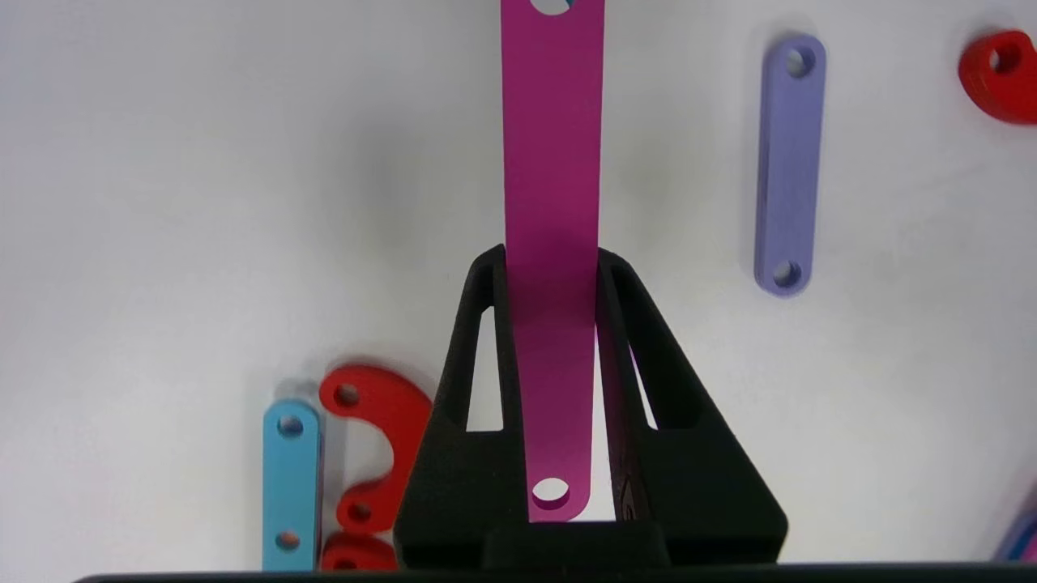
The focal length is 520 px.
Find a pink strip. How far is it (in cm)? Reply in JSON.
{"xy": [552, 162], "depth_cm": 11.0}
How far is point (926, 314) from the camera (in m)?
0.20
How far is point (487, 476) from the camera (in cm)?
7.3
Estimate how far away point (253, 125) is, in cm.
17.9
